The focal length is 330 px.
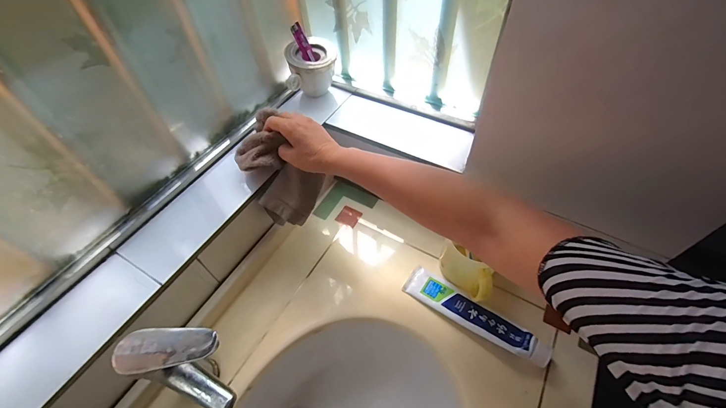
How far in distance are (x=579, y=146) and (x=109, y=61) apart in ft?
1.75

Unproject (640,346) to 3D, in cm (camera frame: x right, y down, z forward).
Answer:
(15.5, 8.0, 18.3)

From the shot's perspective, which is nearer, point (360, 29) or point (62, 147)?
point (62, 147)

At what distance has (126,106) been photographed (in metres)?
0.40

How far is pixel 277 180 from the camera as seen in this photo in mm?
483

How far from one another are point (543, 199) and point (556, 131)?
0.373 feet

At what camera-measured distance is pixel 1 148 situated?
317 mm

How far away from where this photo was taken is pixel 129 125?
41.2cm

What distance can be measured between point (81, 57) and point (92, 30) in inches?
1.42

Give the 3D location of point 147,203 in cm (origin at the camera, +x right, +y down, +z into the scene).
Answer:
(-30.8, 0.0, 46.6)

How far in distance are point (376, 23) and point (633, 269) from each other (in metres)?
0.48

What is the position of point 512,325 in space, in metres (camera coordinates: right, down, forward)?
(0.217, 0.176, 0.474)

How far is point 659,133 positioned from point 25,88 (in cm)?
58.4

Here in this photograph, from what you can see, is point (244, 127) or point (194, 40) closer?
point (194, 40)

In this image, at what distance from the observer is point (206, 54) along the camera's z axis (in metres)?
0.47

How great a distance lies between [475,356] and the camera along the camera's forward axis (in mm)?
472

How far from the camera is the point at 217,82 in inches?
19.65

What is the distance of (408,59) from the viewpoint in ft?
1.75

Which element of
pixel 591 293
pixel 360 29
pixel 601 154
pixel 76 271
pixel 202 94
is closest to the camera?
pixel 591 293

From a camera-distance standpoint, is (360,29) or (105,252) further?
(360,29)

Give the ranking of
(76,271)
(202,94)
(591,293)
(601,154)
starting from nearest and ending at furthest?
(591,293)
(601,154)
(76,271)
(202,94)

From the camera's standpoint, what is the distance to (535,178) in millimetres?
433

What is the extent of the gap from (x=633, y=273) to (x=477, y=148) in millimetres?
288
